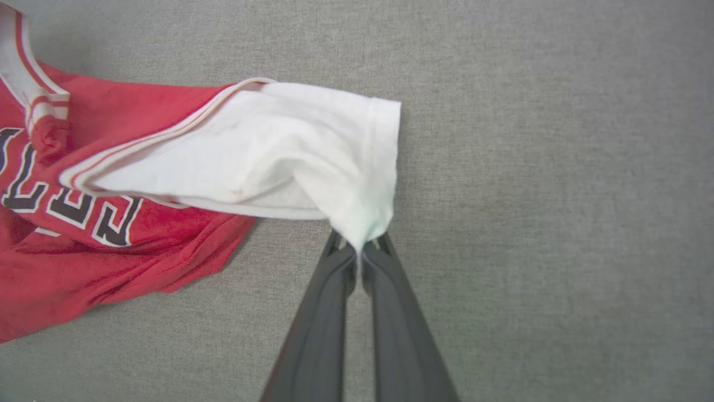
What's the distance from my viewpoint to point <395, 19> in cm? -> 17.9 cm
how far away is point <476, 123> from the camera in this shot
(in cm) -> 15.5 cm
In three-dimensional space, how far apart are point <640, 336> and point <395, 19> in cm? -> 22.6 cm
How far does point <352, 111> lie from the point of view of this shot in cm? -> 14.7 cm
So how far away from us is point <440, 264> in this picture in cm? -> 14.6 cm
